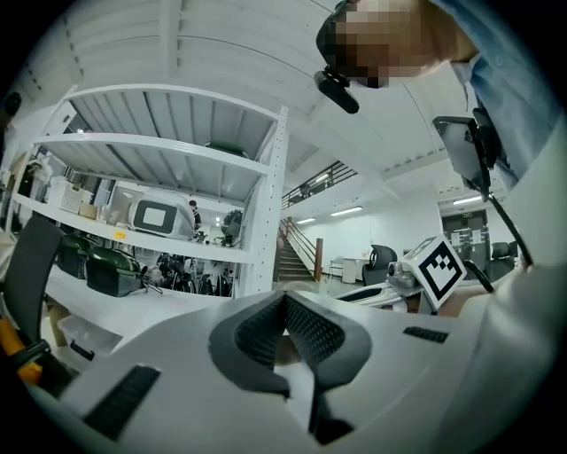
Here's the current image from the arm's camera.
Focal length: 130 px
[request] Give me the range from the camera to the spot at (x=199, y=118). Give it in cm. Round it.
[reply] 68 centimetres
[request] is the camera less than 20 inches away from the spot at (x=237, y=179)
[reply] no
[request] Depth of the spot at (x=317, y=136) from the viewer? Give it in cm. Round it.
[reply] 160 centimetres
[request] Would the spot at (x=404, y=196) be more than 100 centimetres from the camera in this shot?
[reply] yes
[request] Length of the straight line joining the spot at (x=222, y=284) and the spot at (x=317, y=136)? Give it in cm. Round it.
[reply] 219 centimetres
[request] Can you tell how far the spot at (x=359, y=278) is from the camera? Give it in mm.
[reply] 3609 millimetres
